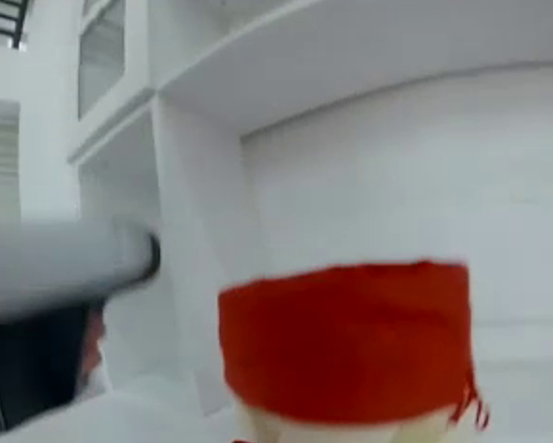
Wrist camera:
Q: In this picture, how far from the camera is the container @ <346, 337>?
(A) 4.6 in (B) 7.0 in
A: A
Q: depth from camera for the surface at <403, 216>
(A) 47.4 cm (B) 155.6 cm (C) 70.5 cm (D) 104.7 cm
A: A
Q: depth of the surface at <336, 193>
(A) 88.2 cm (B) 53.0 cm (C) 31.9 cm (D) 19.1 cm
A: B
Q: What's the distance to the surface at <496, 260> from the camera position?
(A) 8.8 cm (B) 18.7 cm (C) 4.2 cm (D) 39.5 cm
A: D
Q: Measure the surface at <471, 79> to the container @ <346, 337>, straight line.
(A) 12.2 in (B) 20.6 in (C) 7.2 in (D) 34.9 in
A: B
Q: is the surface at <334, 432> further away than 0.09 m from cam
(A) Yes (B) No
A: A
